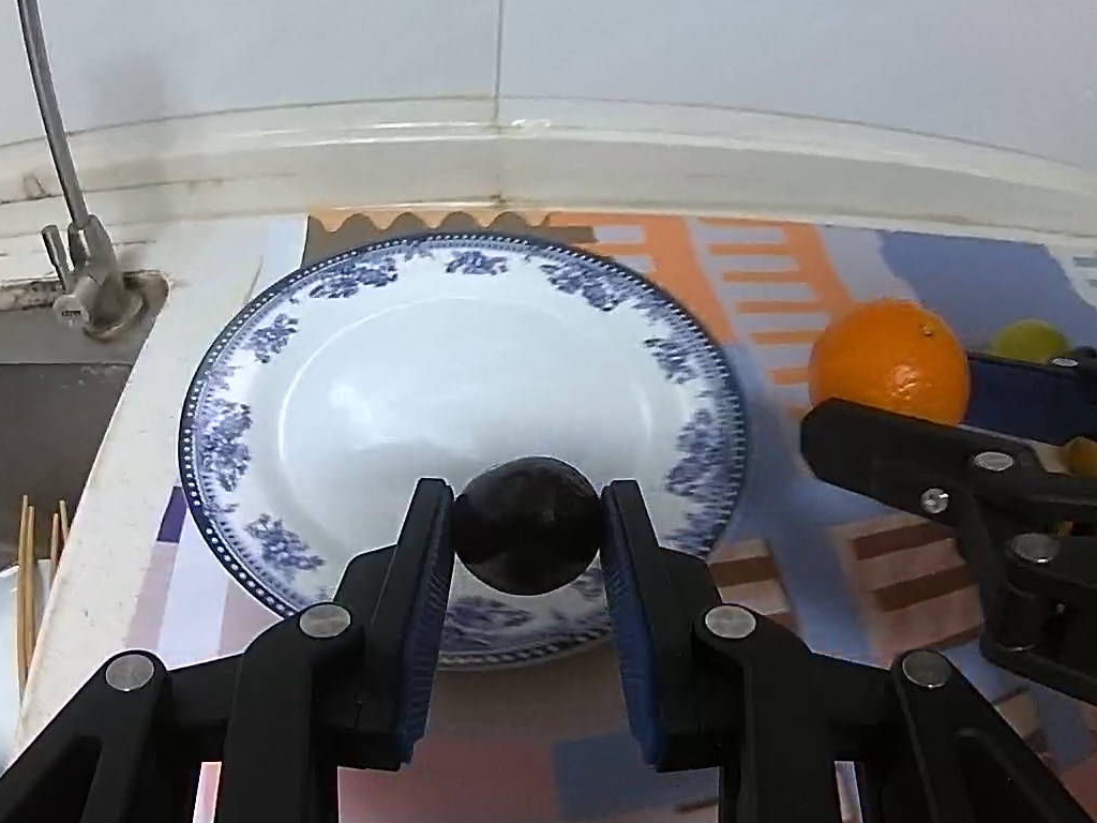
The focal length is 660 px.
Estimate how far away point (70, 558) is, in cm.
18.7
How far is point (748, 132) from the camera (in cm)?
38.0
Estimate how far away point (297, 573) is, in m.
0.184
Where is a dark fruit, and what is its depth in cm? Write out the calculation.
Pixel: (530, 520)
Opposite edges: (471, 570), (586, 479)
Apparent size = sqrt((586 - 471)^2 + (570 - 479)^2) = 147 px
Real size: about 2.7 cm
Distance = focal length * real size / apparent size = 660 * 2.7 / 147 = 12.1 cm
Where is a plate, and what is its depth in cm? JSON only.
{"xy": [447, 355], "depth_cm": 27.4}
